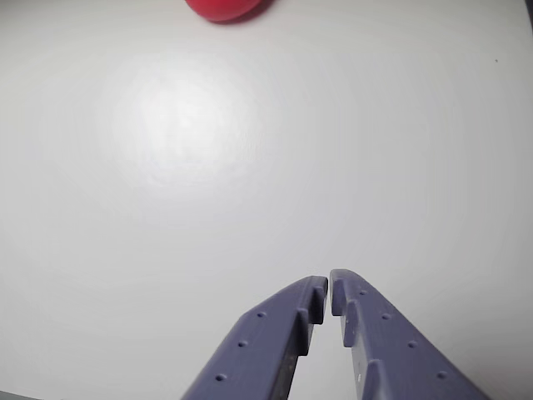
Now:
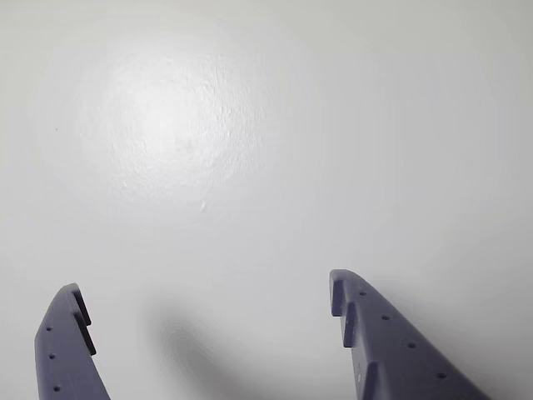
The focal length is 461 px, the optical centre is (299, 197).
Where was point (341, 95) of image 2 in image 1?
[326, 147]
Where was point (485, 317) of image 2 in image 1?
[419, 287]
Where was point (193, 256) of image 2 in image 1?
[235, 247]
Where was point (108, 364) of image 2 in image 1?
[176, 319]
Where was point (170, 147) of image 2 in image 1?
[219, 180]
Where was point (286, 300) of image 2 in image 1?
[292, 274]
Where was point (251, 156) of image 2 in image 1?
[270, 186]
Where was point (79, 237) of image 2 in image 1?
[157, 237]
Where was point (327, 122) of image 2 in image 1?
[317, 165]
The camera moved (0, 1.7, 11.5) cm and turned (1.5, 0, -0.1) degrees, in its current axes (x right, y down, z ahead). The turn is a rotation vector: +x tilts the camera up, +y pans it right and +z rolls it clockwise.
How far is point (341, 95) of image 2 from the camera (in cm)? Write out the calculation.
Match in image 1: (326, 147)
Lens distortion: small
Without the rotation = (326, 147) rotated by (-1.5, 0, 0.1) degrees = (326, 159)
Disparity in y = 159 - 95 = 64 px
Pixels from centre = 159 - 197 = -38 px
Depth = (focal length × move down - pixels from centre × move ahead) / disparity = (461 × 1.7 - (-38) × 11.5) / 64 = (783.7 - (-437)) / 64 = 1220.7 / 64 = 19.1 cm
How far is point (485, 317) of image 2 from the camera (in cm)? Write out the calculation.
Match in image 1: (419, 287)
Lens distortion: too large to triangulate
Depth by eye ≈ 17.4 cm
